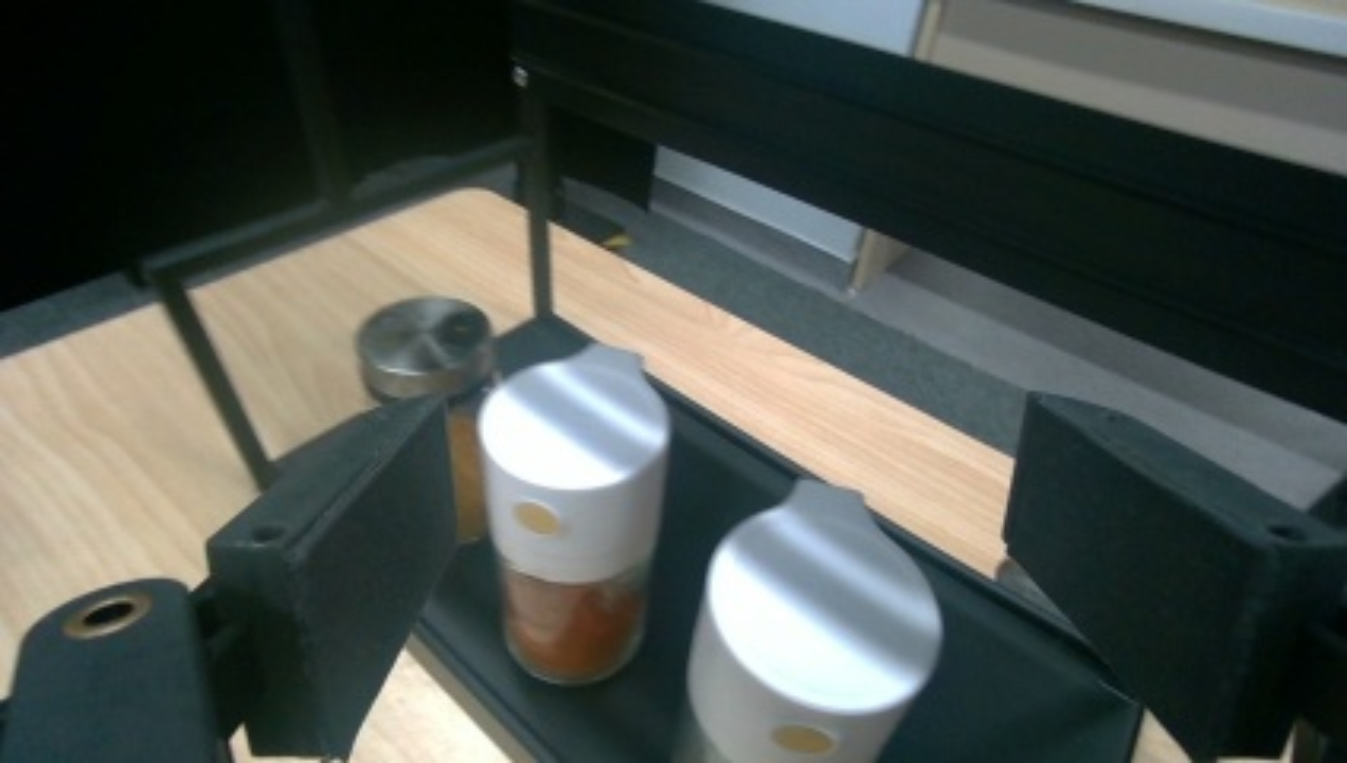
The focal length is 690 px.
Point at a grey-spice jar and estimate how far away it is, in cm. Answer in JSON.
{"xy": [808, 627], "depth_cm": 16.7}
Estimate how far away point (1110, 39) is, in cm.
118.1
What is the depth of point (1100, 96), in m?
1.232
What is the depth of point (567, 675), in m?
0.274
